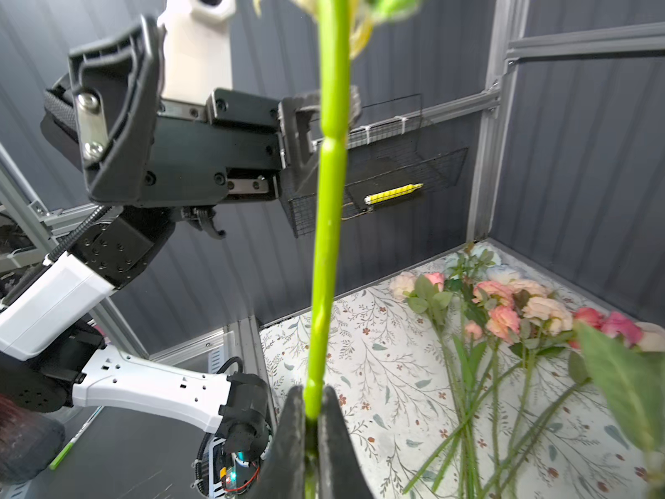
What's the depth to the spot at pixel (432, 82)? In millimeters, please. 657 millimeters
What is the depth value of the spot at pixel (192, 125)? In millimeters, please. 167 millimeters
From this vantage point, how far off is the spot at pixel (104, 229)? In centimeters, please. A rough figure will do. 23 centimeters
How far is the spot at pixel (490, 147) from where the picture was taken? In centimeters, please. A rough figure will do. 78 centimeters
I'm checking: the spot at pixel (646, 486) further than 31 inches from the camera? No
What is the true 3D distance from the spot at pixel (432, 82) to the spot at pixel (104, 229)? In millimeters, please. 696 millimeters
